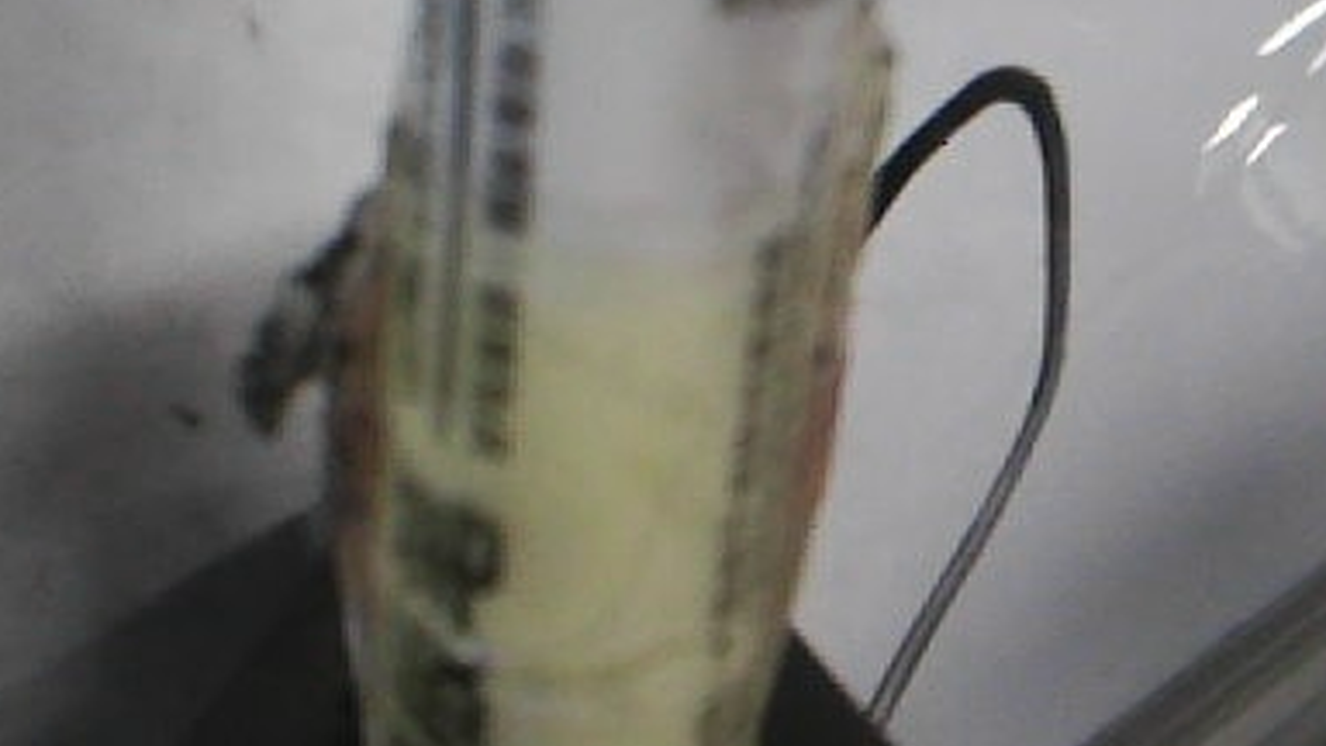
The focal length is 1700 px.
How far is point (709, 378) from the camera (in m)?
0.061
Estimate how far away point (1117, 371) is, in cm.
17.3
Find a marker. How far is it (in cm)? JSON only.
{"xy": [616, 233], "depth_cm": 5.8}
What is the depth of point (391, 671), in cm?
6.9
